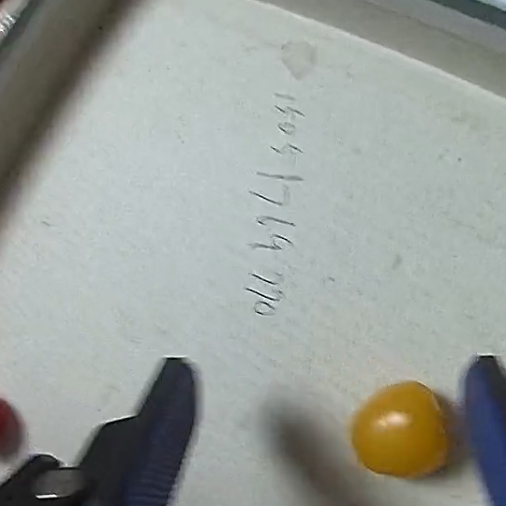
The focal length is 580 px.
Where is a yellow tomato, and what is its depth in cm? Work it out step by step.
Position in the image: (401, 438)
Edges: (352, 444), (445, 420)
Apparent size = sqrt((445 - 352)^2 + (444 - 420)^2) = 96 px
True size ≈ 2.1 cm
Depth = focal length * true size / apparent size = 580 * 2.1 / 96 = 12.7 cm
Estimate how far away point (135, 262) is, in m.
0.168
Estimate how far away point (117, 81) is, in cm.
19.0
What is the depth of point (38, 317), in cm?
17.5
